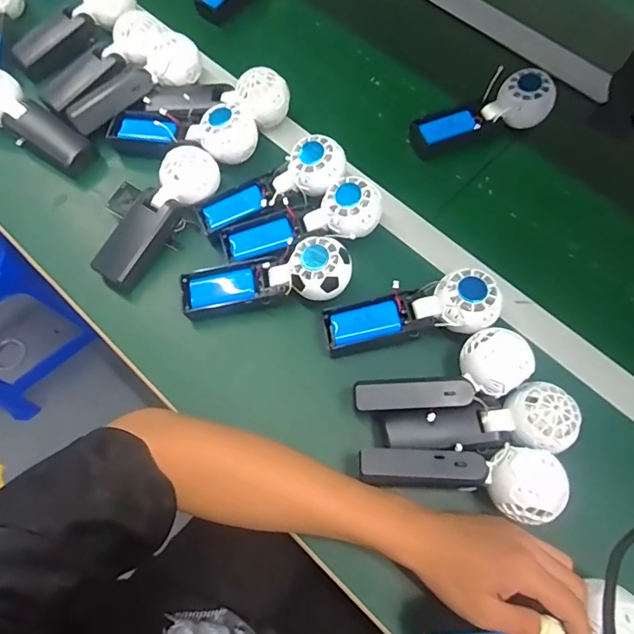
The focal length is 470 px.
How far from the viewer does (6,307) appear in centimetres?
124.9

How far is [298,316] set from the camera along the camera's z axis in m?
0.499

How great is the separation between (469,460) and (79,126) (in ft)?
1.811

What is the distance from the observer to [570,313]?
56.9cm

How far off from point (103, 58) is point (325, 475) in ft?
1.806

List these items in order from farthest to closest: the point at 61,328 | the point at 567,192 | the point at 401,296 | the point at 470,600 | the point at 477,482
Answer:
the point at 61,328 → the point at 567,192 → the point at 401,296 → the point at 477,482 → the point at 470,600

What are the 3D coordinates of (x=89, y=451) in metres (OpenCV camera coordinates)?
(-0.174, 0.103, 0.362)

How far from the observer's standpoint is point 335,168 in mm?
501

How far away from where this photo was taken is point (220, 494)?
0.435 m

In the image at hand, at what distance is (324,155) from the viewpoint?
49.6cm

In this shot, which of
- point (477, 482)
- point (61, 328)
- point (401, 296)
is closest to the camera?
point (477, 482)

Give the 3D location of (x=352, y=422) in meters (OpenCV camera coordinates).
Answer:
(0.035, 0.104, 0.463)

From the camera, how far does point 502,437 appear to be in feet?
1.353

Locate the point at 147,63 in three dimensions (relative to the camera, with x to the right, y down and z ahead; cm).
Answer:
(-20.4, -30.5, 56.8)

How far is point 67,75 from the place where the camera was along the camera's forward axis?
22.84 inches

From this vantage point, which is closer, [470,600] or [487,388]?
[470,600]

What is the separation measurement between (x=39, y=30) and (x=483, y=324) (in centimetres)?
64.8

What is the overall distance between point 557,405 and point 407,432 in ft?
0.429

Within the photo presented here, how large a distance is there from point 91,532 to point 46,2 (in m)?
0.686

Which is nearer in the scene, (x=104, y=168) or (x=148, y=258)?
(x=148, y=258)

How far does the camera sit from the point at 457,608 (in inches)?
13.44

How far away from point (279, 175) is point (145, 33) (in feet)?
0.832
